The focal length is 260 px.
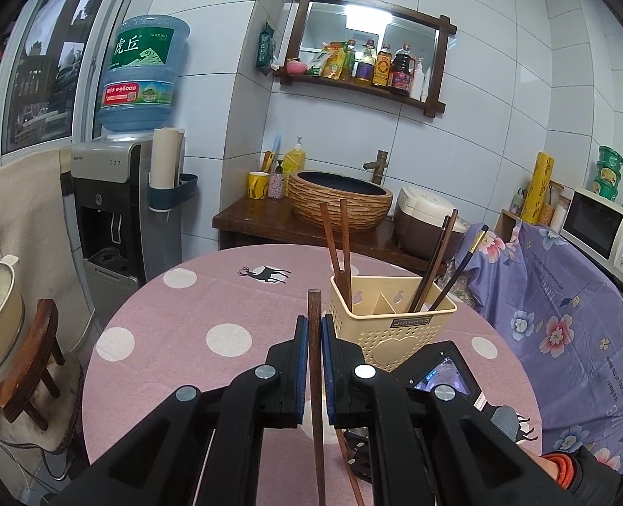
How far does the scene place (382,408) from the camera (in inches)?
2.36

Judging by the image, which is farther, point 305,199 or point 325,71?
point 325,71

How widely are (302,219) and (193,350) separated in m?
0.63

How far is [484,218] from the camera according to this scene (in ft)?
3.71

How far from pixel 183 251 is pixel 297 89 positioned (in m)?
0.87

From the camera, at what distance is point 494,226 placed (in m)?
1.14

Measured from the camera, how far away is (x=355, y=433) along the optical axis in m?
0.23

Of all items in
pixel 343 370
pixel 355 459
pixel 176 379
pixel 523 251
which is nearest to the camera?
pixel 343 370

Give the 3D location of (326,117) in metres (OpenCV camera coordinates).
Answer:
(0.067, -0.614, 1.040)

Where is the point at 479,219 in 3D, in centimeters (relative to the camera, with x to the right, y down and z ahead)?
(88.8, -18.0, 114.1)

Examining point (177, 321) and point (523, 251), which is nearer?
point (177, 321)

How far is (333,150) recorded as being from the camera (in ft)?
3.61

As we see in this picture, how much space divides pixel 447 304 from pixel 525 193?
1208 millimetres

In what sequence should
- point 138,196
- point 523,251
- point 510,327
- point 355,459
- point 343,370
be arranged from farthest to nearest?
point 523,251 → point 510,327 → point 138,196 → point 355,459 → point 343,370

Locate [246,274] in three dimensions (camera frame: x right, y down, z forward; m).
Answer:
(-0.137, 0.046, 0.532)

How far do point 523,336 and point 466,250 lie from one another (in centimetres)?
45.4

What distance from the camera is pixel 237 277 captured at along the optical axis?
1.688ft

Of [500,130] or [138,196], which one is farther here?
[500,130]

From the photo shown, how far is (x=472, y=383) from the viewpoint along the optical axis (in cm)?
16.0

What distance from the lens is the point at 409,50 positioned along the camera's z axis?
30.84 inches

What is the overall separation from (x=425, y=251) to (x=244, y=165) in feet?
2.46

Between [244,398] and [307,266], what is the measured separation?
0.54 m

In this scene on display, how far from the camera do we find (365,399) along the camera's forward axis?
0.07m
